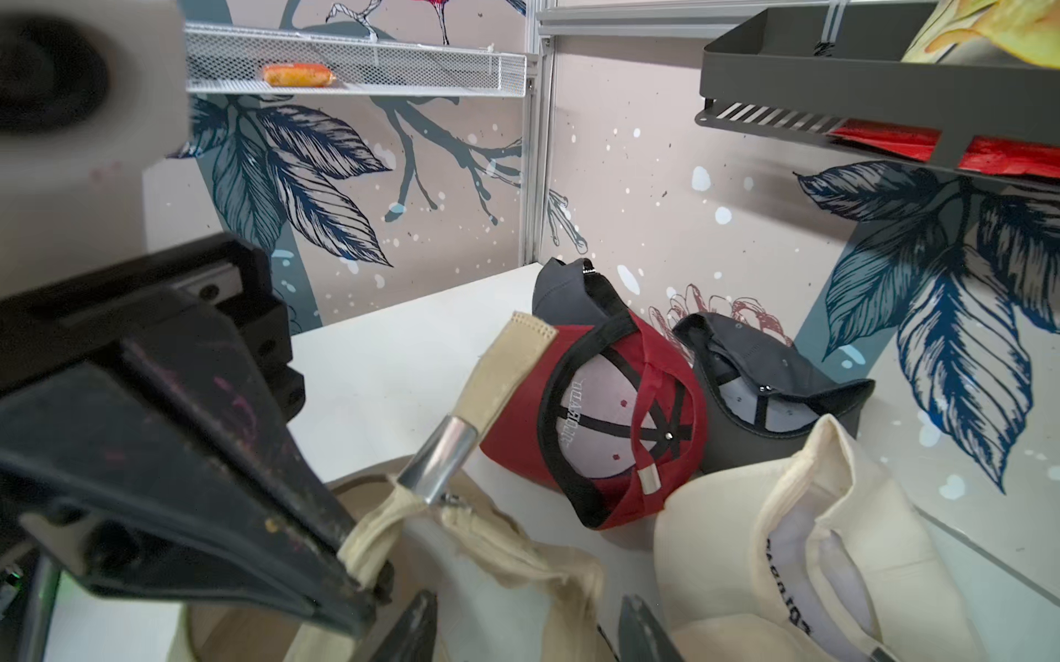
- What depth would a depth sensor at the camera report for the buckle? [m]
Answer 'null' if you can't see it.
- ~0.100 meters
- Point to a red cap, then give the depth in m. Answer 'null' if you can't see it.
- (620, 418), 0.469 meters
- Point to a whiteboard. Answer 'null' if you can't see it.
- null
